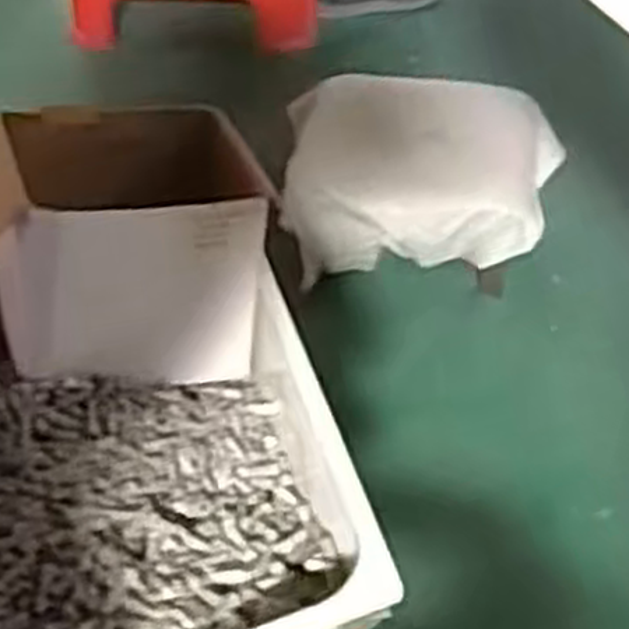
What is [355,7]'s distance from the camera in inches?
64.27

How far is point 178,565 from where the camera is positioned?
1.745ft

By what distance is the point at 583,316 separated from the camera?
3.927 ft

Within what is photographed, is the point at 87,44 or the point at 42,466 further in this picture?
the point at 87,44

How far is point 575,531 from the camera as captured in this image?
106.2 cm

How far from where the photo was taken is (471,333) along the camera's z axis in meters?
1.22

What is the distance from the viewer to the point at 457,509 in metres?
1.09

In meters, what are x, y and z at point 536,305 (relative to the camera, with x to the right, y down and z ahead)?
(0.251, -0.010, 1.227)

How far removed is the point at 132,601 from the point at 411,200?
734mm

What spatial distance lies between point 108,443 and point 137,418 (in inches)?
0.80

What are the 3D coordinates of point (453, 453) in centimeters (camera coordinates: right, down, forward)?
(14.2, 13.9, 112.5)

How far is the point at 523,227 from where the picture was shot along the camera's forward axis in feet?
3.83

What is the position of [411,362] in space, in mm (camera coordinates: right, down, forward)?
(106, 50, 1190)

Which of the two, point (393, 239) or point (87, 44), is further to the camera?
point (87, 44)

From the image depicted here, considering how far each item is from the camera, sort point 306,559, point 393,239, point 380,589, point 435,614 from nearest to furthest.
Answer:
point 380,589
point 306,559
point 435,614
point 393,239

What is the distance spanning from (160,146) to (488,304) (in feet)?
2.15

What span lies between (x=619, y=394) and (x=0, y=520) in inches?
30.10

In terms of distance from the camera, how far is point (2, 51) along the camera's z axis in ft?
5.57

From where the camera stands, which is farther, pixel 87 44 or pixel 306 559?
pixel 87 44

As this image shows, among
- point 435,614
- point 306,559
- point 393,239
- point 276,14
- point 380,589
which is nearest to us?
point 380,589

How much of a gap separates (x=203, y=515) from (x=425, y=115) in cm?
76.0

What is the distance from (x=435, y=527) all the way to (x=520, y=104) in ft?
1.58

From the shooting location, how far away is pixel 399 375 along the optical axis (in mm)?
1177
